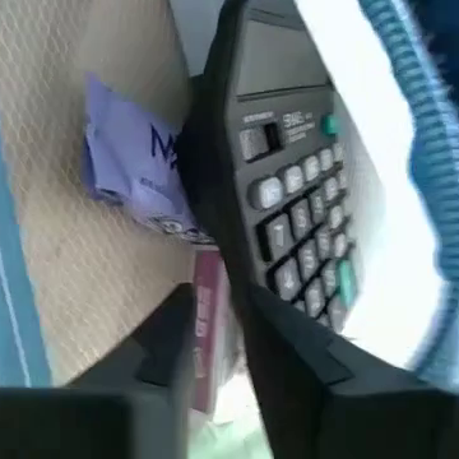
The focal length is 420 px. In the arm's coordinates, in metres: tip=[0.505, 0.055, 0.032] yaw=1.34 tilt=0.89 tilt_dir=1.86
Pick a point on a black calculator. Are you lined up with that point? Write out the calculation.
Black calculator: at (292, 179)
Going straight down, the gripper lands at: (120, 289)
Gap right in the picture ≈ 0.038 m
Gap up in the picture ≈ 0.037 m
Picture right, in the arm's axes = (cos(yaw), sin(yaw)) = (cos(1.34), sin(1.34)) = (0.229, 0.973)
Picture up, in the arm's axes = (-sin(yaw), cos(yaw)) = (-0.973, 0.229)
Move = gap right * picture right + gap up * picture up = 0.038 * (0.229, 0.973) + 0.037 * (-0.973, 0.229) = (-0.027, 0.045) m
New position = tip + move = (0.505, 0.055) + (-0.027, 0.045) = (0.478, 0.100) m
Length of the move = sqrt((-0.027)^2 + 0.045^2) = 0.052 m
Lined up (within 0.02 m)? 0.052 >= 0.02, so no
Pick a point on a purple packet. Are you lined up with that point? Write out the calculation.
Purple packet: at (144, 172)
Going straight down, the gripper lands at: (120, 289)
Gap right in the picture ≈ -0.002 m
Gap up in the picture ≈ 0.036 m
Picture right, in the arm's axes = (cos(yaw), sin(yaw)) = (cos(1.34), sin(1.34)) = (0.229, 0.973)
Picture up, in the arm's axes = (-sin(yaw), cos(yaw)) = (-0.973, 0.229)
Move = gap right * picture right + gap up * picture up = -0.002 * (0.229, 0.973) + 0.036 * (-0.973, 0.229) = (-0.035, 0.006) m
New position = tip + move = (0.505, 0.055) + (-0.035, 0.006) = (0.470, 0.061) m
Length of the move = sqrt((-0.035)^2 + 0.006^2) = 0.036 m
Lined up (within 0.02 m)? 0.036 >= 0.02, so no
